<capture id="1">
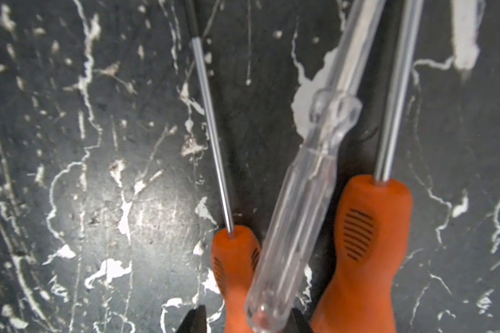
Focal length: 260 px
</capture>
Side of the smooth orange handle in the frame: right.
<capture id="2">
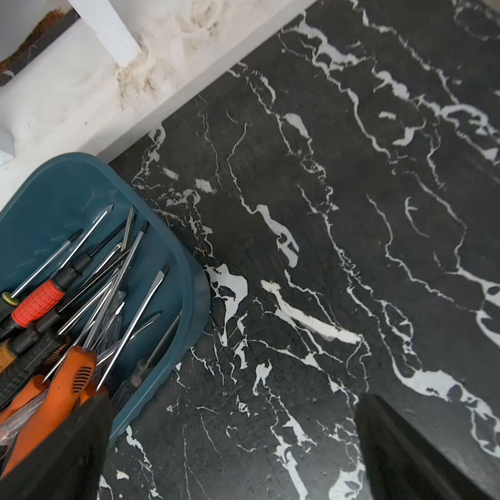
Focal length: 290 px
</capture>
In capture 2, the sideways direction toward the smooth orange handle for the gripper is left.
